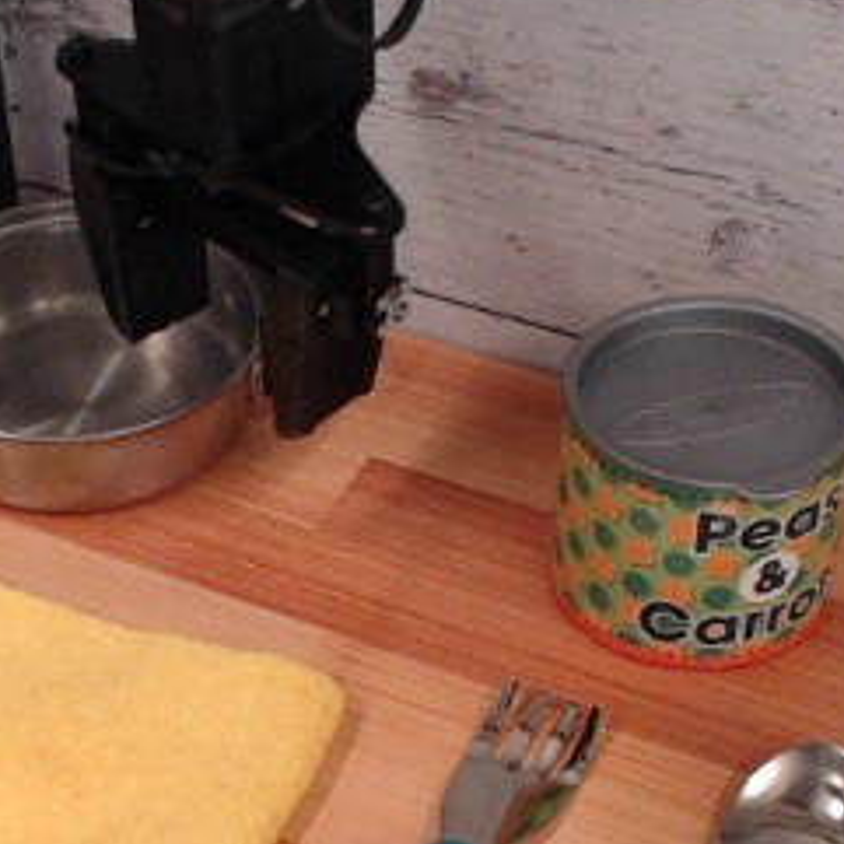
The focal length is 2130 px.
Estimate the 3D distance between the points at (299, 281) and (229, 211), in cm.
3.3
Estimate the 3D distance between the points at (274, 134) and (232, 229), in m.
0.026
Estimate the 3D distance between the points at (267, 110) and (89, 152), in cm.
5.4
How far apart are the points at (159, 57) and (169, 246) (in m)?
0.071
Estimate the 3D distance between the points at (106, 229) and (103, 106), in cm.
2.8
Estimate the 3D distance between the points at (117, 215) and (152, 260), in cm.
2.0
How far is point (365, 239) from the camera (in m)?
0.444
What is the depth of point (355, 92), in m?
0.468
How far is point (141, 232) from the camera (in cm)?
50.0
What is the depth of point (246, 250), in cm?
47.4
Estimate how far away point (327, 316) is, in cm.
45.9
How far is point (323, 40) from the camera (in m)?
0.451
